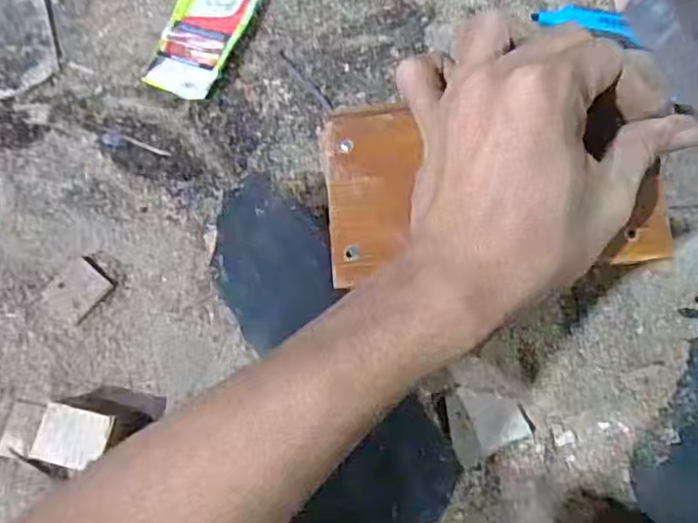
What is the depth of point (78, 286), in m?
0.453
